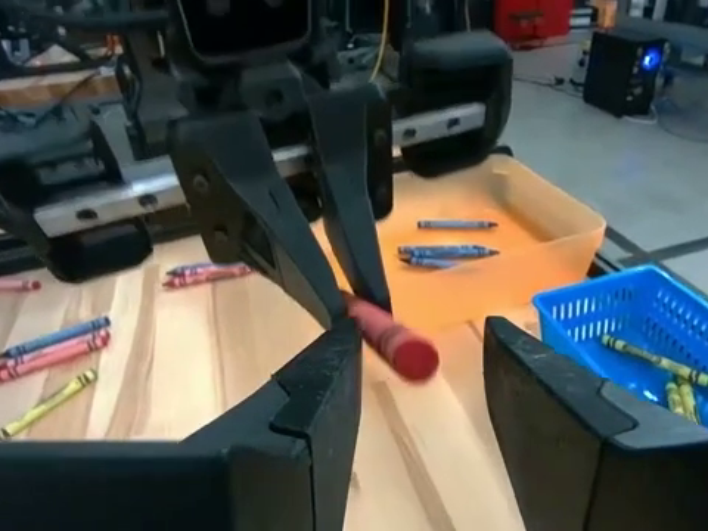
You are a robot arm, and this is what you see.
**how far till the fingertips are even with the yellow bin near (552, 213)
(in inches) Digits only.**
15.0

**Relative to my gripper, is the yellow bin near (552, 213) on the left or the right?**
right

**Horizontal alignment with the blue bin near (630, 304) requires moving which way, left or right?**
right

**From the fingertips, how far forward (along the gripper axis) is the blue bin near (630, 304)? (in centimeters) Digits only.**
25.5

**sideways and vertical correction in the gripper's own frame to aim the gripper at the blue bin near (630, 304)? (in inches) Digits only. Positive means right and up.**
7.3, -4.5

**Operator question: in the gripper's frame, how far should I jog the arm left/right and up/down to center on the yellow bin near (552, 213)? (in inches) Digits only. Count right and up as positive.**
6.2, -2.8

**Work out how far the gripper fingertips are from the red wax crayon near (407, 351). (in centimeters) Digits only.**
1.4

